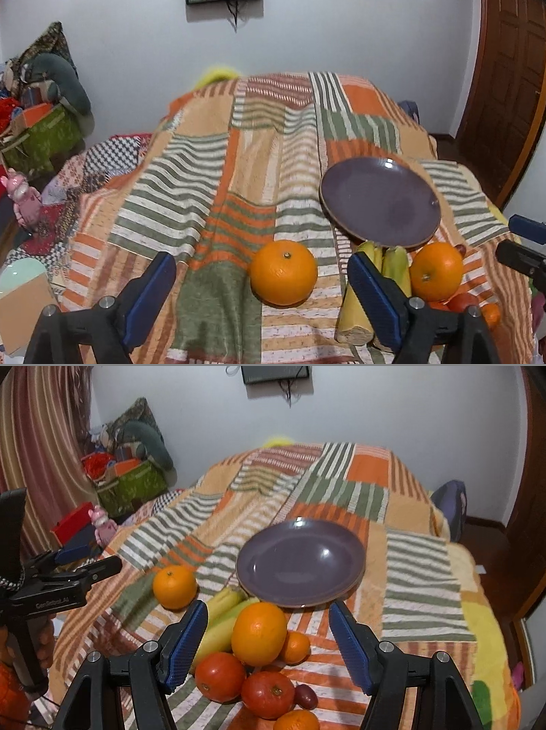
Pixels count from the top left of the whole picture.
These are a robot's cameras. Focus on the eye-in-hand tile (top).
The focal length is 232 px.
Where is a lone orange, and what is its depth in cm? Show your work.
Pixel: (283, 273)
Opposite edges: (250, 264), (316, 283)
Size in the image = sqrt((316 - 250)^2 + (283 - 264)^2) = 69 px
Real size: about 6.4 cm
Depth = focal length * real size / size in the image = 232 * 6.4 / 69 = 21.5 cm
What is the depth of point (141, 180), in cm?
29.7
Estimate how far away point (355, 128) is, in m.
0.471
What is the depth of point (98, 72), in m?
0.983
